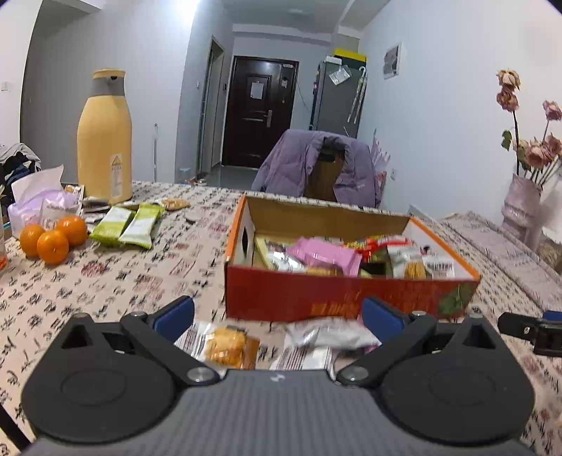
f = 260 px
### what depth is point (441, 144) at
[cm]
About 126.9 centimetres.

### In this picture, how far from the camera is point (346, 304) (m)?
About 0.264 metres.

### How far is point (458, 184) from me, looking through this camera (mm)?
About 1104 millimetres.

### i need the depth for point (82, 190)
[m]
About 0.457 metres.

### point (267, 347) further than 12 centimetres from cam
Yep.

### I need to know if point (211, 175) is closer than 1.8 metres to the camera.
Nope.

